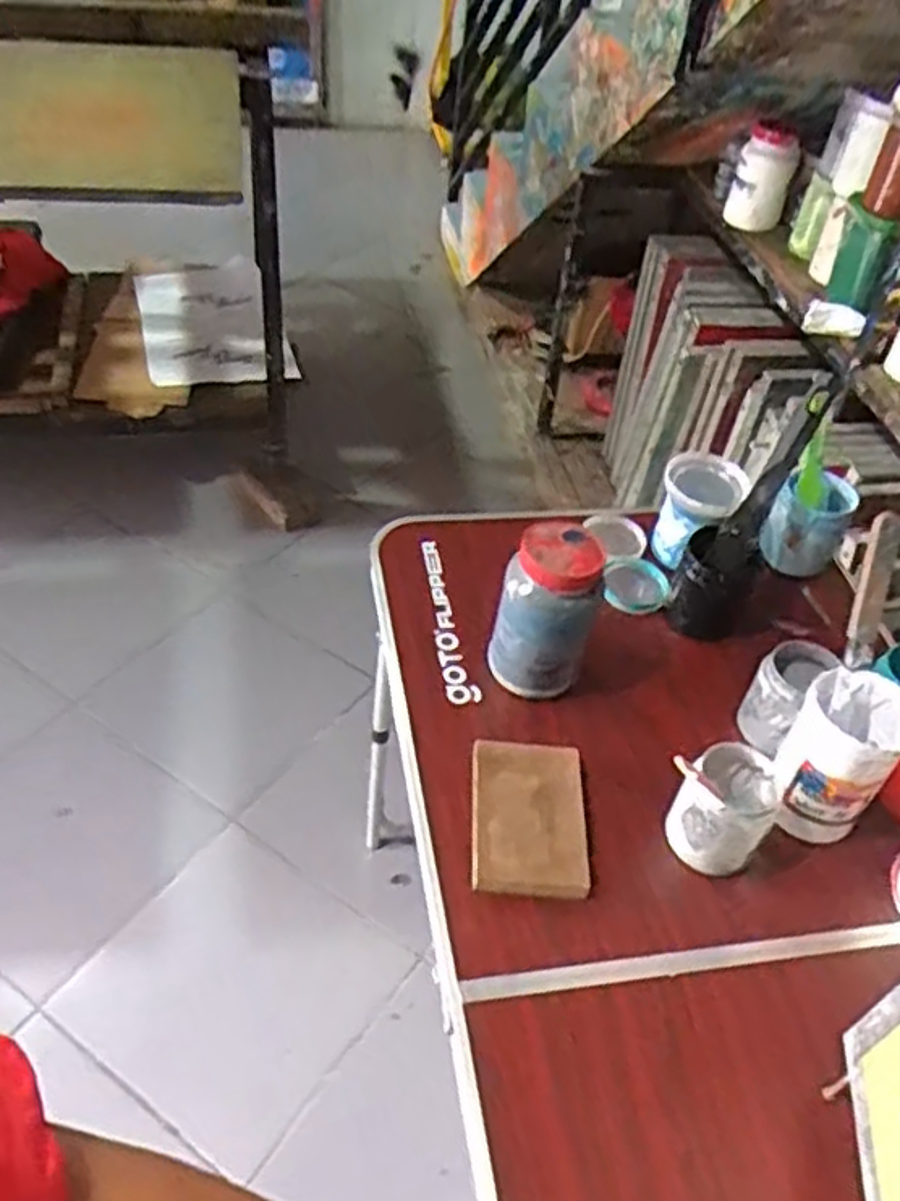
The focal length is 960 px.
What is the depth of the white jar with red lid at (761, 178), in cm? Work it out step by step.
Edges: (778, 127), (743, 232)
Physical span ~ 19.4 cm
Span in pixels = sqrt((778 - 743)**2 + (232 - 127)**2) = 111 px
Distance = focal length * physical span / span in pixels = 960 * 19.4 / 111 = 167.8 cm
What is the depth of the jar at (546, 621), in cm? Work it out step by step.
Edges: (567, 520), (528, 699)
Physical span ~ 18.7 cm
Span in pixels = sqrt((567 - 528)**2 + (699 - 520)**2) = 183 px
Distance = focal length * physical span / span in pixels = 960 * 18.7 / 183 = 98.1 cm
